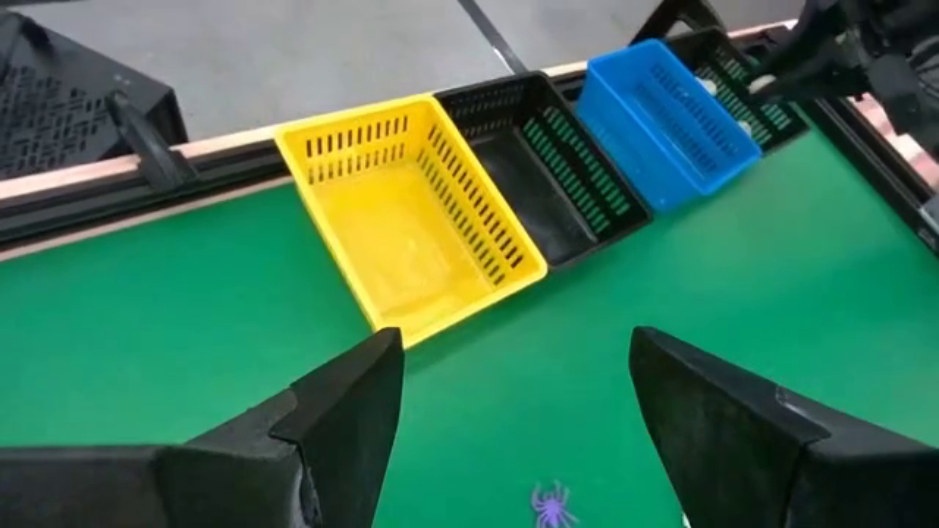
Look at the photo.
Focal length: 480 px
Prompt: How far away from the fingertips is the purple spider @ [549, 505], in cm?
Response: 21.7 cm

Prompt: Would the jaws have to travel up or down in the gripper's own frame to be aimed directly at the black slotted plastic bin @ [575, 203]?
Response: Down

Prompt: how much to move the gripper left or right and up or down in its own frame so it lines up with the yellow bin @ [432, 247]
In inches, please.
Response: Left 1.6 in, down 1.7 in

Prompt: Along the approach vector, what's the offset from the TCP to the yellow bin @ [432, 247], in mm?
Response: 226 mm

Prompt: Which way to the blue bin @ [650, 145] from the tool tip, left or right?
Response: Right

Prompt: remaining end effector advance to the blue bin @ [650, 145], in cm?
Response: 31.7 cm

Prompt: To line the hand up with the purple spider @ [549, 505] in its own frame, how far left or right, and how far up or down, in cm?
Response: Right 3.5 cm, down 17.5 cm

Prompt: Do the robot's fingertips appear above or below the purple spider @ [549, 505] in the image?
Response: Above

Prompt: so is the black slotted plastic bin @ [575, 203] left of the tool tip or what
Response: No

